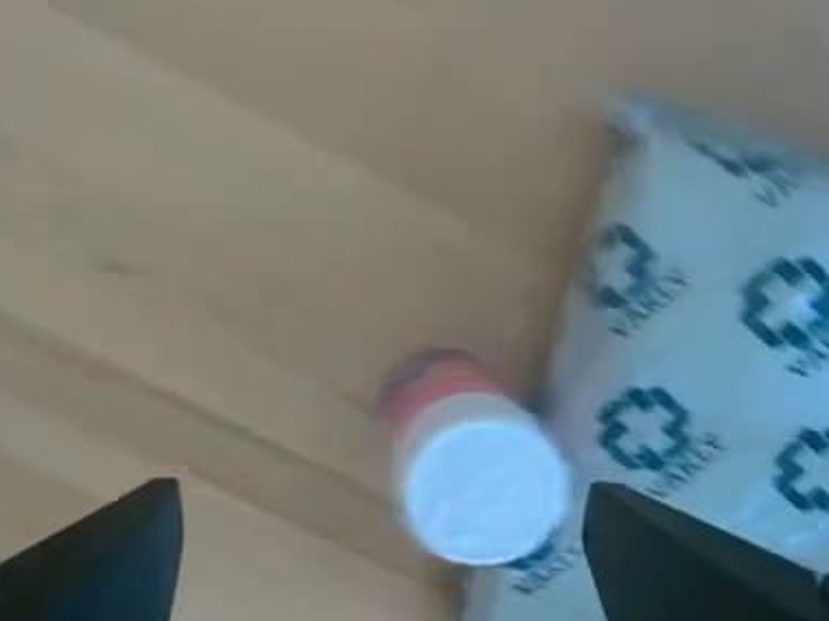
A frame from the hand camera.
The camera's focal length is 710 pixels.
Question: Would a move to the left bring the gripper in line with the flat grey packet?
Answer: no

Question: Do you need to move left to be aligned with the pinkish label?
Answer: no

